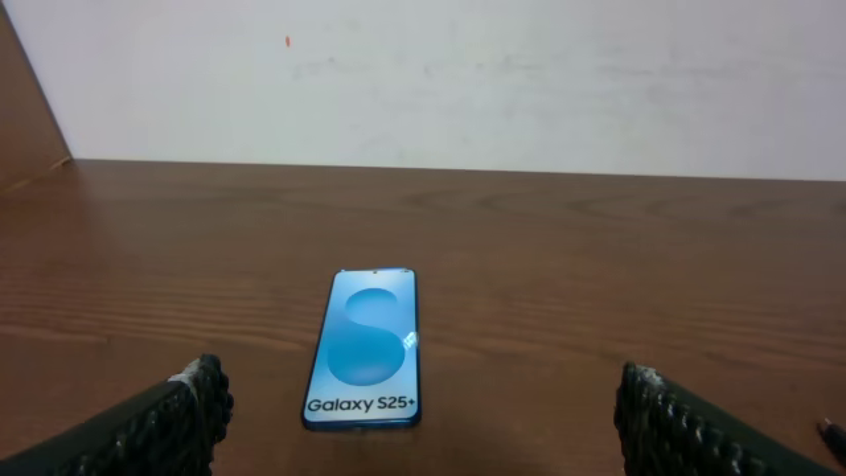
The distance from the camera to the phone comes out to 28.1 centimeters.
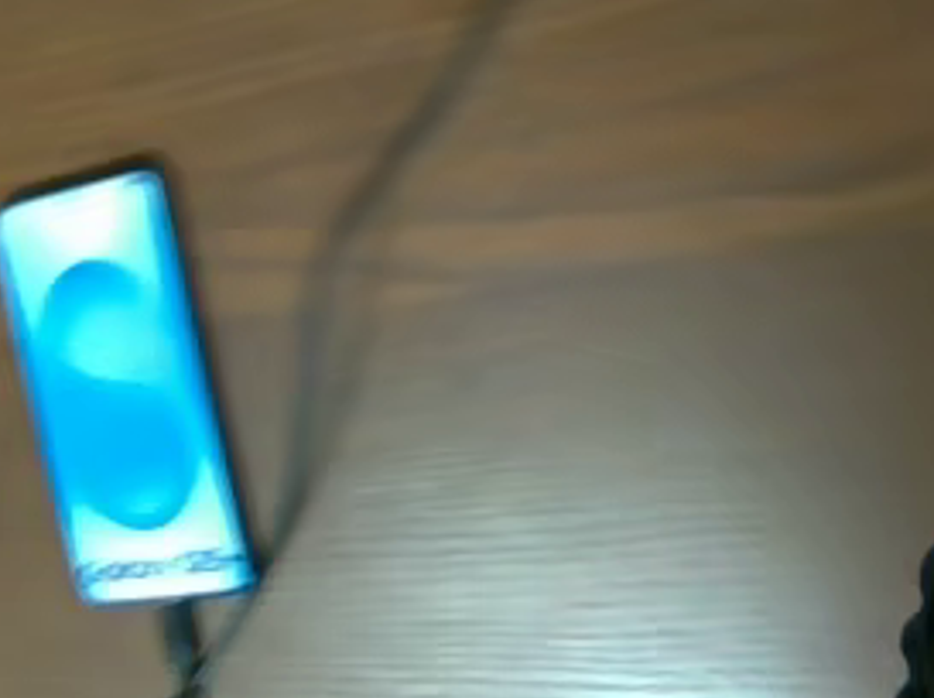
The distance from the camera to the phone comes out to 40.8 centimeters.
